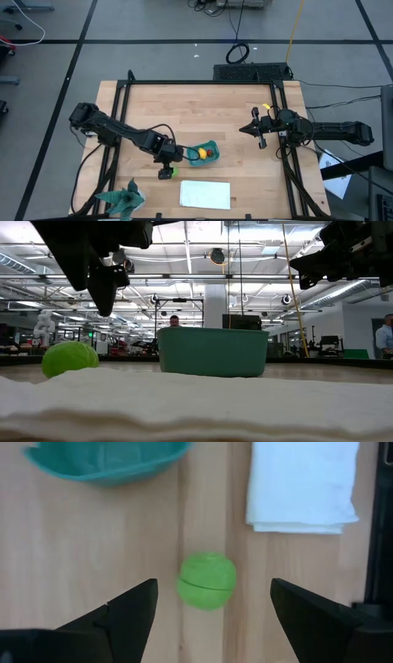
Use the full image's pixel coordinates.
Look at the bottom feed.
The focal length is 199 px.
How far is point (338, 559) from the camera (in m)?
0.227
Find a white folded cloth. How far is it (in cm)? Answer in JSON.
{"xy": [301, 484], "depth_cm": 18.9}
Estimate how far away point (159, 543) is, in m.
0.183
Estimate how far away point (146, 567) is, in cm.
18.2
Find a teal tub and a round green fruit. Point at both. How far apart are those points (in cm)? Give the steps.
Teal tub: pixel (105, 464), depth ~ 16.4 cm
Round green fruit: pixel (206, 580), depth ~ 15.5 cm
Difference in the image plane ~ 12.7 cm
Depth difference = 16.4 - 15.5 = 0.9 cm
Total distance = sqrt(difference in the image plane**2 + depth difference**2) = sqrt(12.7**2 + 0.9**2) = 12.7 cm
